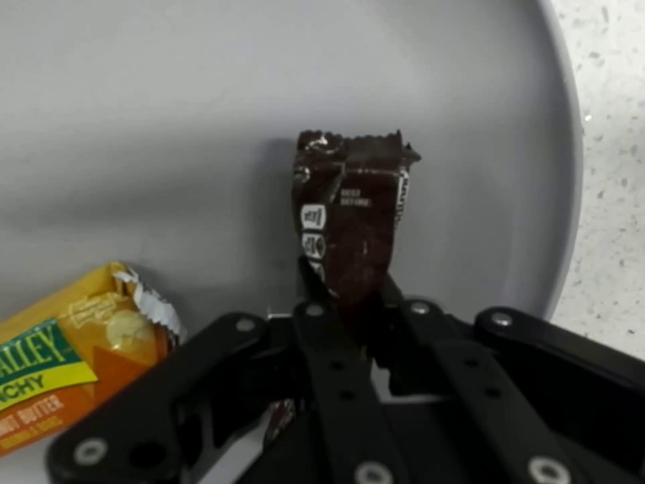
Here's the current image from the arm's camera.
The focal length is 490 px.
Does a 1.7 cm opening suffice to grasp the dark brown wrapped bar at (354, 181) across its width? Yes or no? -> no
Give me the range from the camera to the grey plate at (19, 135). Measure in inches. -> The grey plate at (19, 135) sits about 6.1 in away.
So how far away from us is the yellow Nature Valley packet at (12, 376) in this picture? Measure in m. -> I'd estimate 0.154 m.
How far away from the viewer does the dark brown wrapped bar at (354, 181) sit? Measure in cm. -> Its depth is about 12.8 cm.
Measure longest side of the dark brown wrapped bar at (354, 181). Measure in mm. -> About 47 mm.
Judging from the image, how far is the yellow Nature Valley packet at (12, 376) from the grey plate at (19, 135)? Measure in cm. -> The distance is about 7.6 cm.
